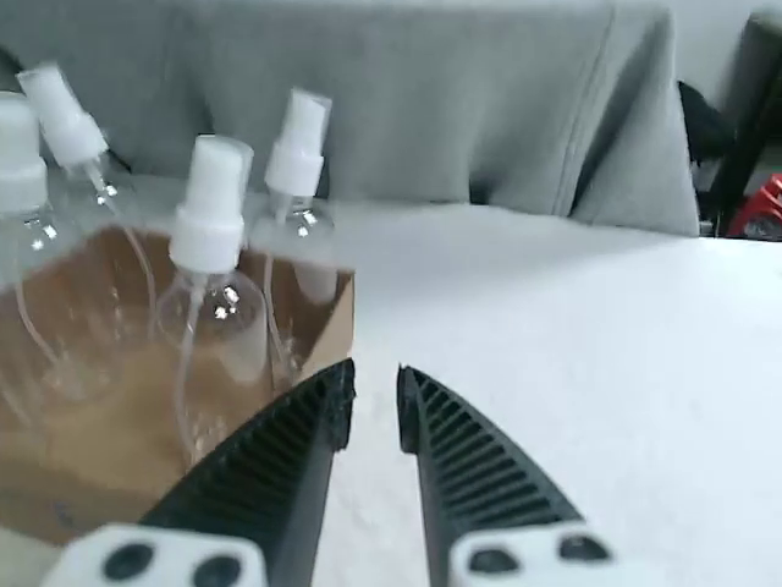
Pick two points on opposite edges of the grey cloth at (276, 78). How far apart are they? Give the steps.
True size ≈ 41.2 cm
Edges: (11, 51), (682, 121)
Size in the image = √((682 − 11)² + (121 − 51)²) = 675 px
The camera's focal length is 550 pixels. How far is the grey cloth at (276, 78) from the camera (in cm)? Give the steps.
Depth = focal length × true size / size in the image = 550 × 41.2 / 675 = 33.6 cm
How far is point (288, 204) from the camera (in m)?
0.24
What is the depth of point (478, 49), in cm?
30.5
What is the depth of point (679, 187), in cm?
38.2
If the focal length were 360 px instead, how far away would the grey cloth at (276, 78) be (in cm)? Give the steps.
Depth = focal length × true size / size in the image = 360 × 41.2 / 675 = 22.0 cm
